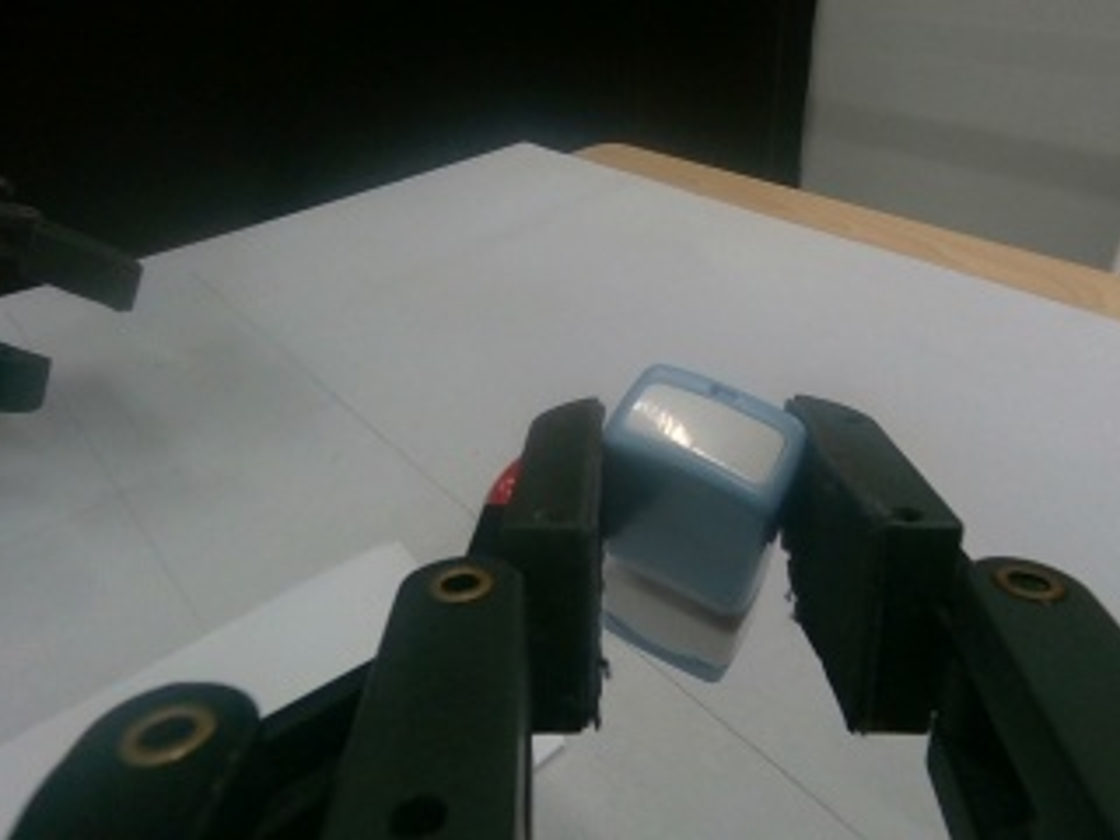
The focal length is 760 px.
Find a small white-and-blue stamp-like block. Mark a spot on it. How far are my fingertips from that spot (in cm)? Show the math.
Where the fingertips would meet: at (688, 463), depth ≈ 11.2 cm
Small white-and-blue stamp-like block: at (705, 446), depth ≈ 9.0 cm
Ahead = object depth - fingertip depth = 9.0 - 11.2 = -2.2 cm
Right of the fingertips ≈ 0.0 cm
Down from the fingertips ≈ -0.3 cm
Distance = √(ahead² + right² + down²) = √((-2.2)² + 0.0² + (-0.3)²) = 2.2 cm
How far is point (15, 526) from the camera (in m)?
0.287
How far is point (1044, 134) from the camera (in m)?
1.443
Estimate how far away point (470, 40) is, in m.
0.917
